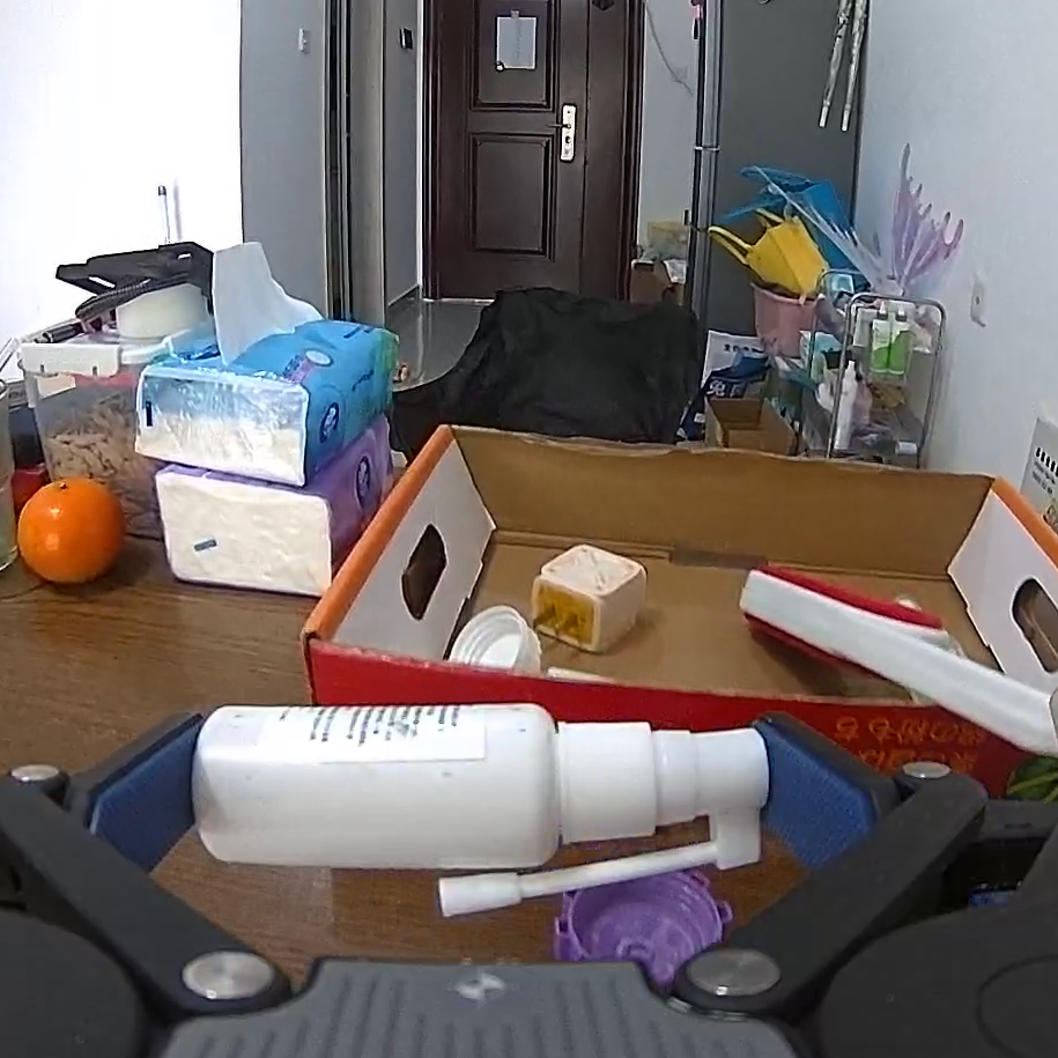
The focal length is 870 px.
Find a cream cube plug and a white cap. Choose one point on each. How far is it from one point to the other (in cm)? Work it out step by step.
Cream cube plug: pixel (589, 597), depth ≈ 39.1 cm
White cap: pixel (496, 640), depth ≈ 35.7 cm
Offset across the image ≈ 4.5 cm
Depth offset = 39.1 - 35.7 = 3.4 cm
Straight-line distance = √(offset across the image² + depth offset²) = √(4.5² + 3.4²) = 5.6 cm
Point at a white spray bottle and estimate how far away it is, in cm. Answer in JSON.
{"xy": [398, 788], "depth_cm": 12.6}
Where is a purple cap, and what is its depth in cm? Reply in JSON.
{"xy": [635, 915], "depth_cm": 24.9}
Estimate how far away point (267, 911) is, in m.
0.26
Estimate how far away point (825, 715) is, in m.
0.26
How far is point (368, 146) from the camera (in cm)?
371.5
